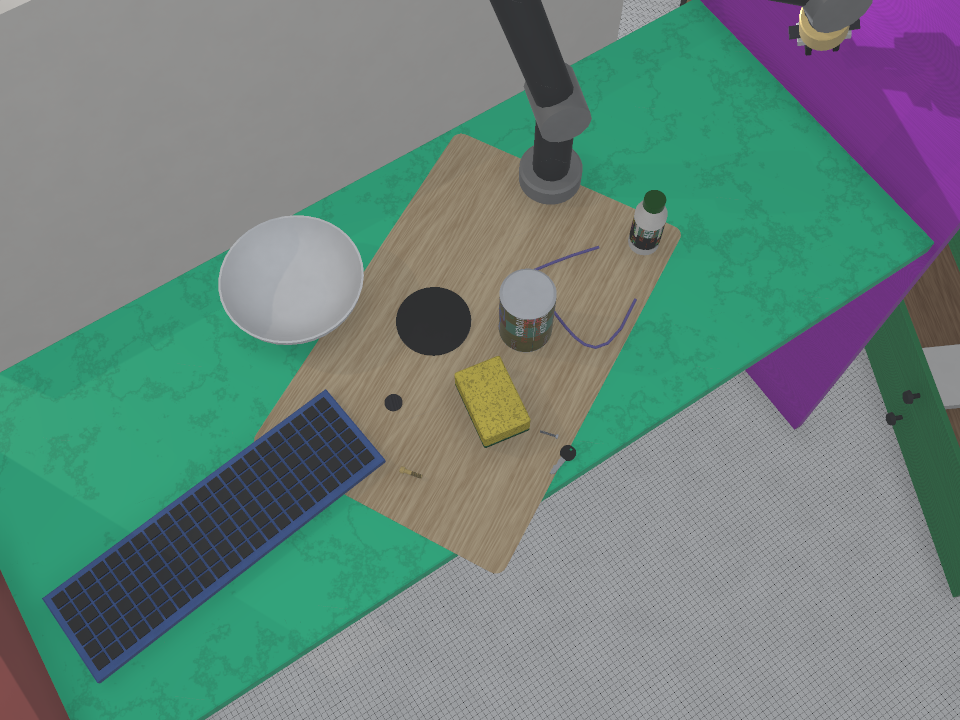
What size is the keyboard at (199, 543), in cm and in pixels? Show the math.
True size ≈ 43.2 cm
Opposite edges: (70, 641), (356, 426)
Size in pixels = √((356 - 70)² + (641 - 426)²) = 358 px
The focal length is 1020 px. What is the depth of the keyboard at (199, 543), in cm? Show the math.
Depth = focal length · true size / size in pixels = 1020 · 43.2 / 358 = 123.1 cm
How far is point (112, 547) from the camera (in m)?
1.28
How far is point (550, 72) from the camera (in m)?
1.25
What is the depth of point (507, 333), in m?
1.37
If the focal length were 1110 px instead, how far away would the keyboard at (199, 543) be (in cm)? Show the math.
Depth = focal length · true size / size in pixels = 1110 · 43.2 / 358 = 133.9 cm
